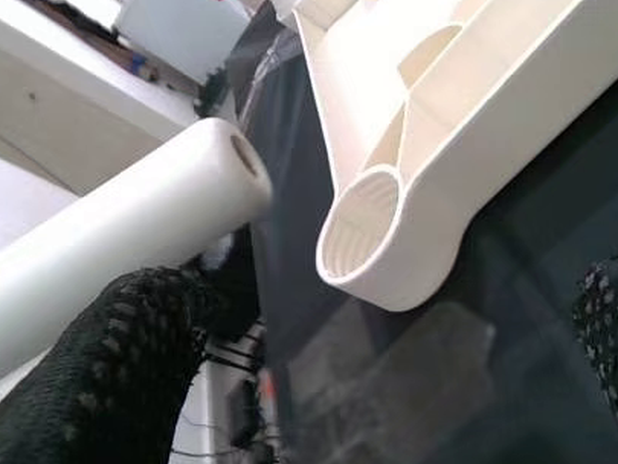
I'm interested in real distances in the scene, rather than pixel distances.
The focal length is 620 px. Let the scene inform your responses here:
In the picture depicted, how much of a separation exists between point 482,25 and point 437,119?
4.0 cm

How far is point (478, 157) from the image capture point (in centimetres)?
20.1

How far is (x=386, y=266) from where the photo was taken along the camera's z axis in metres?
0.216

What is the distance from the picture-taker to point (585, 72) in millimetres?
187

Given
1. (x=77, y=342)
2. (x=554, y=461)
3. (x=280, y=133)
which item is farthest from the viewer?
(x=280, y=133)

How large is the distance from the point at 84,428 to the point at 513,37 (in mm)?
206

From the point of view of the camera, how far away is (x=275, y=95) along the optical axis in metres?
0.563

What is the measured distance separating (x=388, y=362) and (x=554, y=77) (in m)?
0.118

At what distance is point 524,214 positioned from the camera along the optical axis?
212mm

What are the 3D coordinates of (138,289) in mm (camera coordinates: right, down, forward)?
(-23, 8, 85)

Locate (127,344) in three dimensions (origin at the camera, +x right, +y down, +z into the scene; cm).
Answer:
(-2.2, 1.4, 7.7)

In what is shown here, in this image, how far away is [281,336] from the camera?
0.326 meters

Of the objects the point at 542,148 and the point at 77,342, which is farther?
the point at 542,148

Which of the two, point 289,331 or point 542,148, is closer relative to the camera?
point 542,148

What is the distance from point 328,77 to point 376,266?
203mm

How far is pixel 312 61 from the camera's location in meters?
0.402

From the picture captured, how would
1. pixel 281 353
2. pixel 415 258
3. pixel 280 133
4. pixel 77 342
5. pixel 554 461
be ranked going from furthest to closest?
pixel 280 133 > pixel 281 353 > pixel 415 258 > pixel 554 461 > pixel 77 342

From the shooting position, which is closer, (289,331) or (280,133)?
(289,331)

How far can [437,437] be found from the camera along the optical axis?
0.644 feet

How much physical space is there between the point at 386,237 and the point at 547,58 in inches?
2.99

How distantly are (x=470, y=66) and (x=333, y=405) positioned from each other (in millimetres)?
145

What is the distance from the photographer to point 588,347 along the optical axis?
95 mm

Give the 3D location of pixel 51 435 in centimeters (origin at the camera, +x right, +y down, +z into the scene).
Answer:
(-2.6, 2.0, 6.2)
